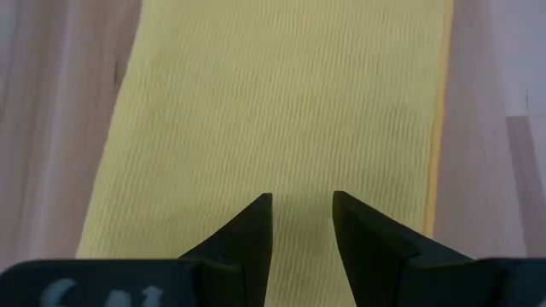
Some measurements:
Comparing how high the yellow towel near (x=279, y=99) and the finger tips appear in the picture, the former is higher.
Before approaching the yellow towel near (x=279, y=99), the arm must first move 0.8 centimetres to the left and 3.6 centimetres up.
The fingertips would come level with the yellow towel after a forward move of 3.8 centimetres.
